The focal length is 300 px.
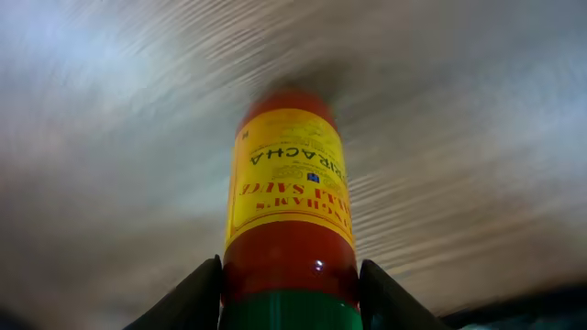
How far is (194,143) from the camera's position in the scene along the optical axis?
9.04 inches

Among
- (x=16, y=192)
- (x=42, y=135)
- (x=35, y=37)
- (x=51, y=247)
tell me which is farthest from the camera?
(x=51, y=247)

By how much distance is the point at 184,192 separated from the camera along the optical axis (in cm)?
25.4

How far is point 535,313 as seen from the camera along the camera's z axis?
11.75 inches

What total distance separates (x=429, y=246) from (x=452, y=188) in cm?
6.7

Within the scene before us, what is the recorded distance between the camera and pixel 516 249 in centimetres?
28.0

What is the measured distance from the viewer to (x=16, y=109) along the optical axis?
0.22 metres

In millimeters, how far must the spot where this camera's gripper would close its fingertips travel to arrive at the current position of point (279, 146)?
50

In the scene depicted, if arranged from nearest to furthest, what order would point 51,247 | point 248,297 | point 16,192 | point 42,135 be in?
point 248,297 → point 42,135 → point 16,192 → point 51,247

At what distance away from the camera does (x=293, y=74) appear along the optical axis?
7.90 inches

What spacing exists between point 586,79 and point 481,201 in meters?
0.11

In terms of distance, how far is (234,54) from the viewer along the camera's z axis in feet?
0.64

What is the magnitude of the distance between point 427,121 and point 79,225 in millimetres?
318

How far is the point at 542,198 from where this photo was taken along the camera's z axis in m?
0.25

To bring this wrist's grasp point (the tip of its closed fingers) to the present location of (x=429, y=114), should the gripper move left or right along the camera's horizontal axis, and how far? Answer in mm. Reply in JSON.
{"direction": "right", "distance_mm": 100}

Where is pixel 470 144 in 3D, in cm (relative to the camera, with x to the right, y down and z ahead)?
(13.7, -1.5, 22.4)

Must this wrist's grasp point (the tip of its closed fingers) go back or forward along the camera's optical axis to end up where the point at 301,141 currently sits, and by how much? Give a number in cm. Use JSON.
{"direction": "forward", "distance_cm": 3.0}

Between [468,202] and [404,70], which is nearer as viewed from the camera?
[404,70]

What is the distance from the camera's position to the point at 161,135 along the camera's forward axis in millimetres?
227

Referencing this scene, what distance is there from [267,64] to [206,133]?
0.07 m

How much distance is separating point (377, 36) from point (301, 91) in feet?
0.20

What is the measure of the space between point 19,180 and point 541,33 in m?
0.41

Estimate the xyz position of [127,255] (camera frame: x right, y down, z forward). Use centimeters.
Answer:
(-16.5, 9.2, 29.7)

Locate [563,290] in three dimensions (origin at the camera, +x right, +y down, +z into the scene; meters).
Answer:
(0.287, 0.133, 0.310)

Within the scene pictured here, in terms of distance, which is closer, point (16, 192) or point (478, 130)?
point (478, 130)

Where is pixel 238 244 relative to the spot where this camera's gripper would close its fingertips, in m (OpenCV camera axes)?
(-0.017, -0.008, 0.003)

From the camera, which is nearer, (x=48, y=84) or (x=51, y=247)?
(x=48, y=84)
